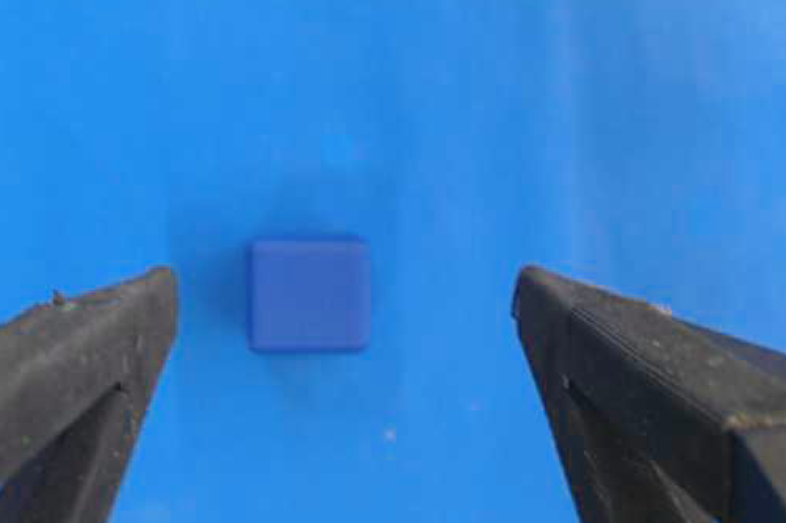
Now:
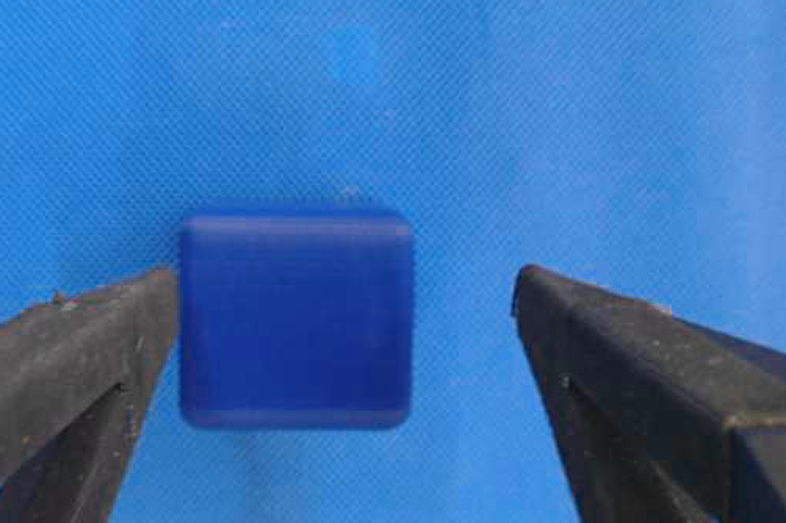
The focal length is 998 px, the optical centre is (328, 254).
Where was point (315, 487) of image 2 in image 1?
[318, 417]
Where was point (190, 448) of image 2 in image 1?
[246, 394]
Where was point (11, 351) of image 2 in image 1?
on the gripper
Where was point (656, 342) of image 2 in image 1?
on the gripper
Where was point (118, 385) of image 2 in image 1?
on the gripper
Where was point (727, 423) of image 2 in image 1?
on the gripper
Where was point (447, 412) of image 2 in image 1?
[393, 372]
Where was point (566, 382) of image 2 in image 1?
on the gripper
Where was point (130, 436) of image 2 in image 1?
on the gripper
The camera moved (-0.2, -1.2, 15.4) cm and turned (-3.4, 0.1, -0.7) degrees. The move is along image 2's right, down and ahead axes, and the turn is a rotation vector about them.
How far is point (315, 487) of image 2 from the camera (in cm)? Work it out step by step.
Match in image 1: (318, 417)
Lens distortion: small
Corrected for the turn = (318, 417) rotated by (3.4, -0.1, 0.7) degrees = (315, 357)
Disparity in y = 357 - 487 = -130 px
Pixels from centre = 357 - 254 = 103 px
Depth = (focal length × move down - pixels from centre × move ahead) / disparity = (998 × (-1.2) - 103 × 15.4) / (-130) = (-1197.6 - 1586.2) / (-130) = -2783.8 / (-130) = 21.4 cm
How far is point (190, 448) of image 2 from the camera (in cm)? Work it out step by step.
Match in image 1: (246, 394)
Lens distortion: small
Corrected for the turn = (246, 394) rotated by (3.4, -0.1, 0.7) degrees = (243, 333)
Disparity in y = 333 - 448 = -115 px
Pixels from centre = 333 - 254 = 79 px
Depth = (focal length × move down - pixels from centre × move ahead) / disparity = (998 × (-1.2) - 79 × 15.4) / (-115) = (-1197.6 - 1216.6) / (-115) = -2414.2 / (-115) = 21.0 cm
